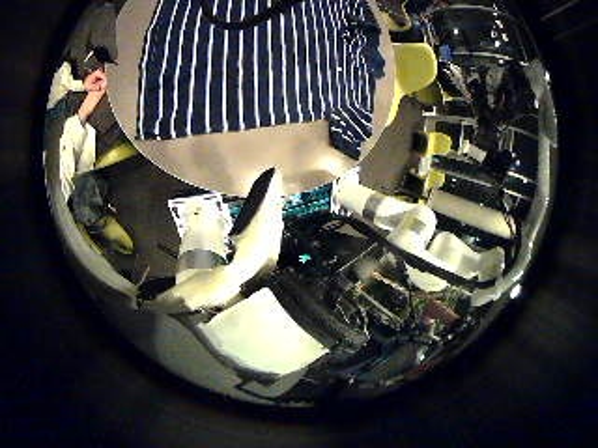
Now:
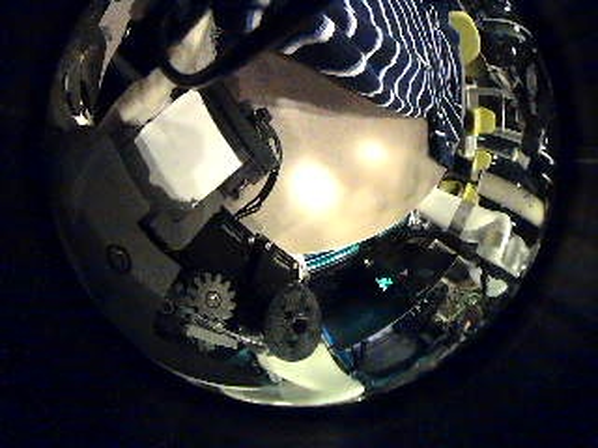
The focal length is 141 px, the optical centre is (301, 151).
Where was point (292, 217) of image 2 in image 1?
[214, 158]
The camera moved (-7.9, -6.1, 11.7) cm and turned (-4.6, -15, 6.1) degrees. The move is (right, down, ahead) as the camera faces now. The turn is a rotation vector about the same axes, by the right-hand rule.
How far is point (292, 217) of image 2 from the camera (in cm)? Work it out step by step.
Same point in image 1: (214, 158)
Lens distortion: too large to triangulate
Depth ≈ 13.8 cm
